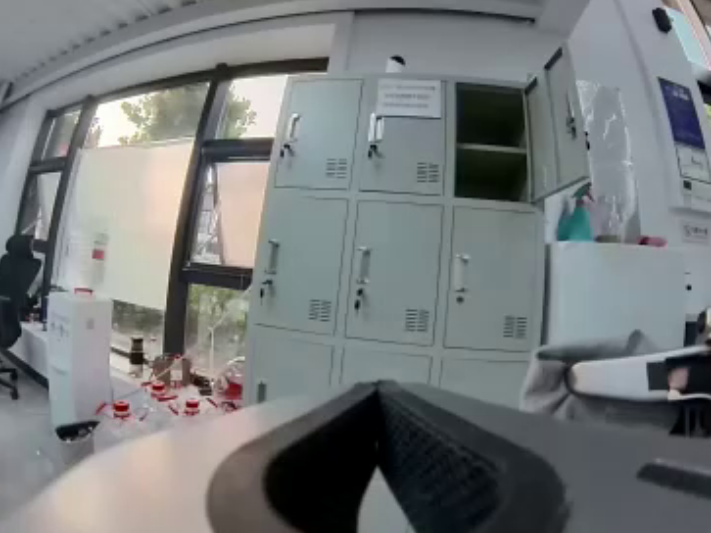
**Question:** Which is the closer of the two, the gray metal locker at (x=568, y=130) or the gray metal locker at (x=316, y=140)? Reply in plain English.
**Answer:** In the depth comparison of the gray metal locker at (x=568, y=130) and the gray metal locker at (x=316, y=140), the closer one is the gray metal locker at (x=568, y=130).

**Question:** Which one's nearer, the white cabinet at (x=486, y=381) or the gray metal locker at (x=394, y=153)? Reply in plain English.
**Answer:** Between the gray metal locker at (x=394, y=153) and the white cabinet at (x=486, y=381), the nearer to the camera turns out to be the white cabinet.

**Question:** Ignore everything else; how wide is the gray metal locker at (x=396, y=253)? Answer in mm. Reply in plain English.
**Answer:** The physical width of the gray metal locker at (x=396, y=253) comes out to 262 mm.

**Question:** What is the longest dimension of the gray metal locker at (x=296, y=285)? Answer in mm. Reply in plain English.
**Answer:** The length of the gray metal locker at (x=296, y=285) is about 419 mm.

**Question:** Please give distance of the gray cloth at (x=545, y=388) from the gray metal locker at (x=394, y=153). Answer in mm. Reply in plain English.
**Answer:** distance from the gray cloth at (x=545, y=388) to the gray metal locker at (x=394, y=153) is roughly 829 mm

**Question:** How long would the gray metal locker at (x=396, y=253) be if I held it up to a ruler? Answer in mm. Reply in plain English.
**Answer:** The span of the gray metal locker at (x=396, y=253) along its longest direction is 418 mm.

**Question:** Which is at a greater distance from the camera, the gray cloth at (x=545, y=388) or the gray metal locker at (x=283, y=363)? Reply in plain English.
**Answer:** Of the gray cloth at (x=545, y=388) and the gray metal locker at (x=283, y=363), the more remote from the camera is the gray metal locker.

